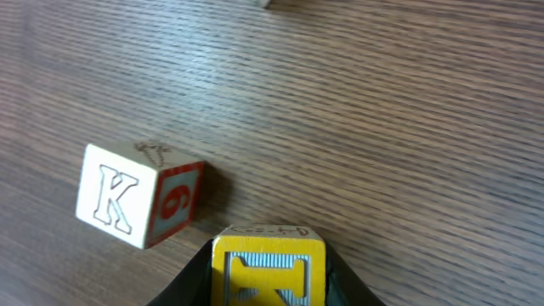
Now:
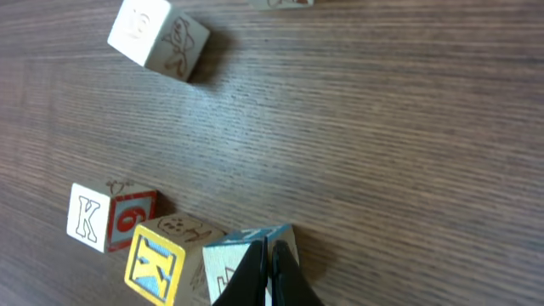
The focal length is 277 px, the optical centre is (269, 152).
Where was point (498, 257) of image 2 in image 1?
out of view
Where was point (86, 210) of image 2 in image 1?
[112, 186]
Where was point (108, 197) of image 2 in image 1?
[153, 171]
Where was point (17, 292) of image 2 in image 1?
out of view
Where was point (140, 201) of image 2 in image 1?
[186, 177]
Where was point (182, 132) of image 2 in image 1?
[251, 81]
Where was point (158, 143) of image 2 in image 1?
[209, 94]
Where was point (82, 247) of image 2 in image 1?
[82, 226]
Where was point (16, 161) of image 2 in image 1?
out of view
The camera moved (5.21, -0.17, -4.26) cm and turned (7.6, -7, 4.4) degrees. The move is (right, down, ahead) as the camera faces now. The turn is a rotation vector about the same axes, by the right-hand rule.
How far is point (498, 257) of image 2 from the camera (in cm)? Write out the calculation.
In image 1: out of view, so can't triangulate
Depth by eye ≈ 9.5 cm
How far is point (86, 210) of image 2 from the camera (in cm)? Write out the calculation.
In image 1: (112, 186)
Lens distortion: small
With the camera's turn undone = (112, 186) rotated by (-7.6, 7, -4.4) degrees = (155, 231)
Parallax in x = 155 − 86 = 69 px
Pixels from centre = 155 − 269 = -114 px
Depth = (focal length × move right − pixels from centre × move ahead) ÷ parallax = (277 × 5.21 − (-114) × (-4.26)) ÷ 69 = (1443.17 − 485.64) ÷ 69 = 957.53 ÷ 69 = 13.9 cm
